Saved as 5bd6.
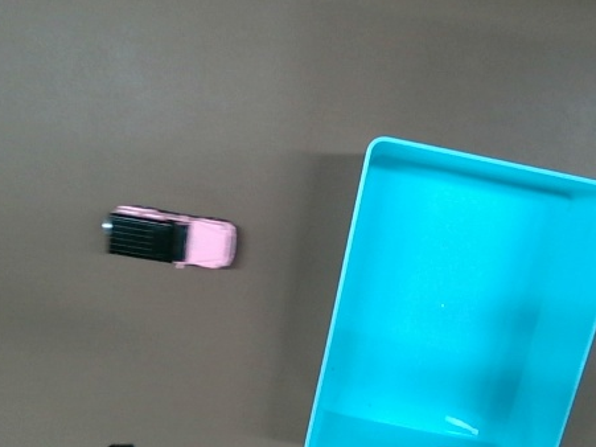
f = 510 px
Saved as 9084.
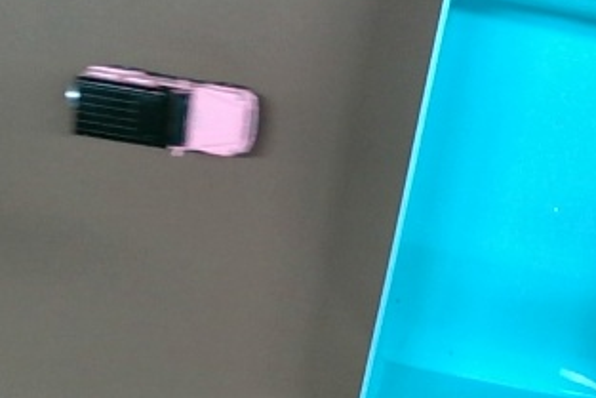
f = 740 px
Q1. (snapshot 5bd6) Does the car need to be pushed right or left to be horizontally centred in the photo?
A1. right

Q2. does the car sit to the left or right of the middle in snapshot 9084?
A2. left

